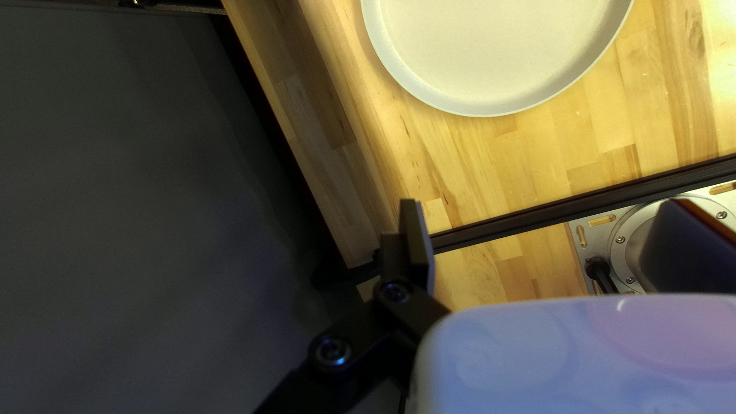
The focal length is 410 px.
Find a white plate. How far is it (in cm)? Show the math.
Pixel: (484, 56)
Edges: (380, 58), (598, 58)
Size in the image = 598 - 380 = 218 px
Real size ≈ 21.3 cm
Distance = focal length × real size / size in the image = 410 × 21.3 / 218 = 40.1 cm
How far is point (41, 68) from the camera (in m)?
0.356
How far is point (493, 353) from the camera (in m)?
0.069
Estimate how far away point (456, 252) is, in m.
0.514
